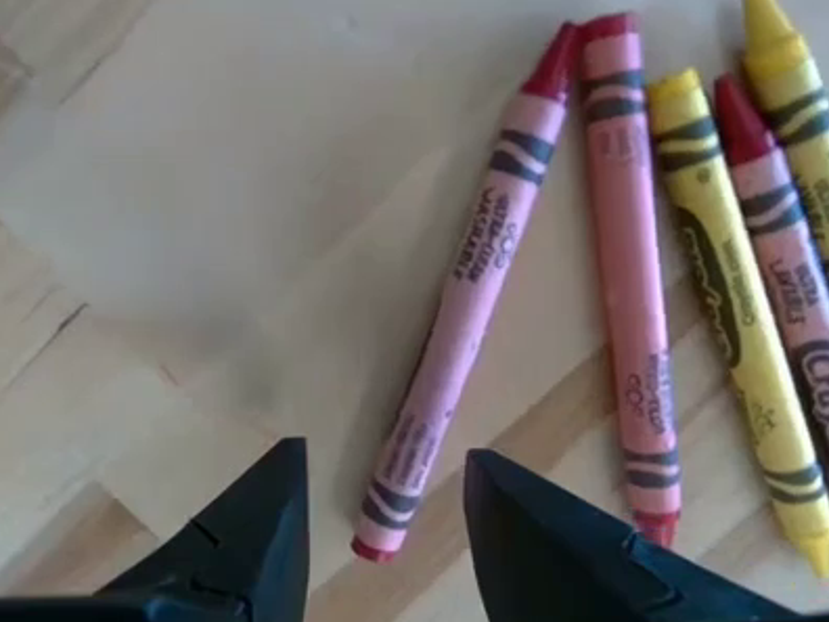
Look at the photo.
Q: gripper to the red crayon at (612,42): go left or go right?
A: Looks like right.
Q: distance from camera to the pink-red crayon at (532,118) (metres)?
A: Roughly 0.103 m.
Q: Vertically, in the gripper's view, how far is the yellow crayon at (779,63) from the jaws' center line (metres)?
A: 0.061 m up.
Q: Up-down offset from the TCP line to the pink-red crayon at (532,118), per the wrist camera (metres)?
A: 0.053 m up in the wrist view.
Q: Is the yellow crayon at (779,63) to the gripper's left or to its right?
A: That's right.
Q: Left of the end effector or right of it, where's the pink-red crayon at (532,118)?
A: Easy: right.
